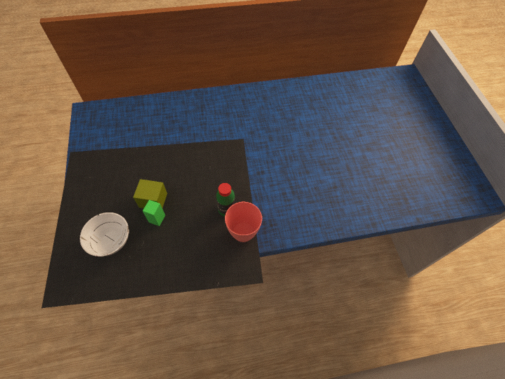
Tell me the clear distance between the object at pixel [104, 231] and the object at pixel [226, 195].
220 mm.
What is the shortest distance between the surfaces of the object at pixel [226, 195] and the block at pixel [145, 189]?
146 mm.
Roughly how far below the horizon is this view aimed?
60 degrees.
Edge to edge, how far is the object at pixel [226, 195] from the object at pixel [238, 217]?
15 mm.
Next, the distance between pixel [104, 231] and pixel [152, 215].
136 mm.
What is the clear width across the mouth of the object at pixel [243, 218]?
84 mm.
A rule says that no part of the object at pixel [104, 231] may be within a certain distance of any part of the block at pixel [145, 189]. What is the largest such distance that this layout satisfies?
55 mm.
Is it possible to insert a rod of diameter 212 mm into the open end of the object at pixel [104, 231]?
No.
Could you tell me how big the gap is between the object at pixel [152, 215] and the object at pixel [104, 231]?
44 mm.
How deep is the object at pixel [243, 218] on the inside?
82 mm.
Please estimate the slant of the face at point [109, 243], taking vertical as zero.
90 degrees.
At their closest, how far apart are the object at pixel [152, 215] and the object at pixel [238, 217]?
168 mm.
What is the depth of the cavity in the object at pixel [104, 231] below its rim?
50 mm.
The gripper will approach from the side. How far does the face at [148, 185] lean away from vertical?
90 degrees.
